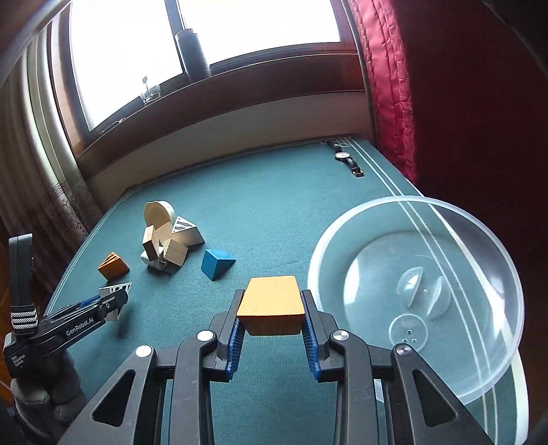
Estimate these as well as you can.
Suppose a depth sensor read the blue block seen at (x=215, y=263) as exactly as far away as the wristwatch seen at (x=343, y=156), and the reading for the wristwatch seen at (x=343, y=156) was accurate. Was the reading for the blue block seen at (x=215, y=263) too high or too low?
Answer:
Too high
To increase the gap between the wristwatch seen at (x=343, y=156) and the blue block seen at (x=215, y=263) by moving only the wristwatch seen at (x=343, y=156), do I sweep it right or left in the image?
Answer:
Right
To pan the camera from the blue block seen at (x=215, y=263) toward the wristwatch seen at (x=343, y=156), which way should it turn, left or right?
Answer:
Right
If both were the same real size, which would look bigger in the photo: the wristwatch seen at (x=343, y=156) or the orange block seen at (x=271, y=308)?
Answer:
The orange block
